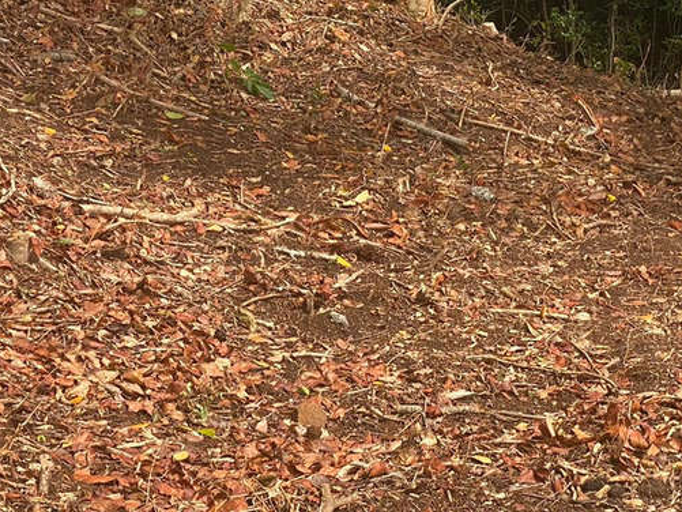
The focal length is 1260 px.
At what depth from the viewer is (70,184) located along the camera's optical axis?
5653mm

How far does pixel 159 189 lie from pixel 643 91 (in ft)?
12.7

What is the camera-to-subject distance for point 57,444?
12.7ft

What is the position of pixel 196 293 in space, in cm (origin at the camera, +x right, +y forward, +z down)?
(-57, 505, 15)

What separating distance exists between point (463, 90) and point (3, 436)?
459 cm

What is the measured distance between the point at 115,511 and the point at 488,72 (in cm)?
529

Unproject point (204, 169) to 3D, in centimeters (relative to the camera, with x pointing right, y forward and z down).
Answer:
(-66, 622, -42)

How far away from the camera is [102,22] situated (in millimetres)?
7333

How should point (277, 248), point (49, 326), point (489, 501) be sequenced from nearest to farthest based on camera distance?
point (489, 501), point (49, 326), point (277, 248)

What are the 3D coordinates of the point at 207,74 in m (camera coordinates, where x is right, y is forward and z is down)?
(-0.74, 7.23, -1.02)

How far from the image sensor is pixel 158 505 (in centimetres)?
358

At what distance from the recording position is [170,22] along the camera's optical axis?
24.7ft

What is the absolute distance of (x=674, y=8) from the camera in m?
15.9

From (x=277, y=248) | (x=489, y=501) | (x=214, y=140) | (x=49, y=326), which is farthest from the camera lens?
(x=214, y=140)

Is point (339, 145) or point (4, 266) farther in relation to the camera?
point (339, 145)

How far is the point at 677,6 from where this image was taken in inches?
621

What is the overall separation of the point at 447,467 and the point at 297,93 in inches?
150

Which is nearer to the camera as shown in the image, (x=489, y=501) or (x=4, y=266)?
(x=489, y=501)

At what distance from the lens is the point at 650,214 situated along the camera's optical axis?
6.35 m

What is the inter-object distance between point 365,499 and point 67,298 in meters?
1.64

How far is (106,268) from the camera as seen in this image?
16.6 feet

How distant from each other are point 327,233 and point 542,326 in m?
1.21
